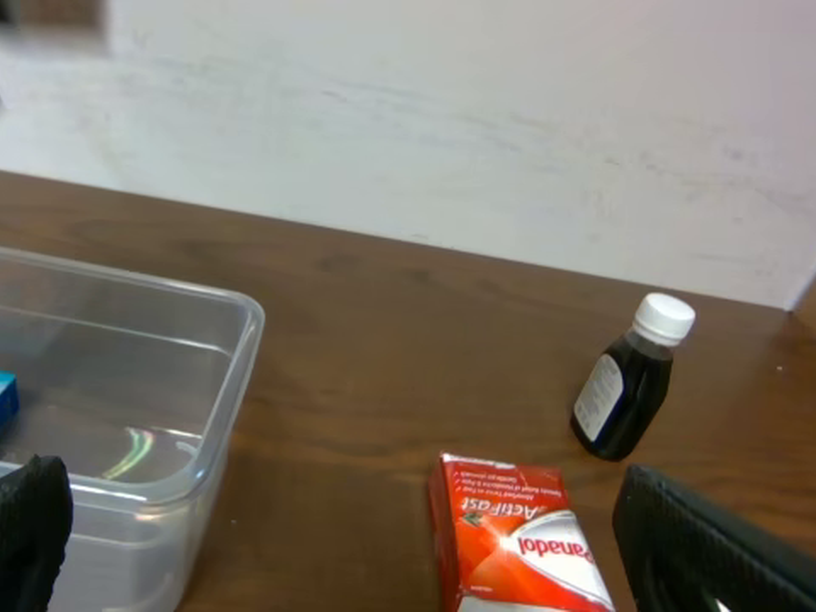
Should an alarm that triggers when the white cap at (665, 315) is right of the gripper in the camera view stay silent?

no

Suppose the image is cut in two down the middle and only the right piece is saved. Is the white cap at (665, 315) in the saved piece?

yes

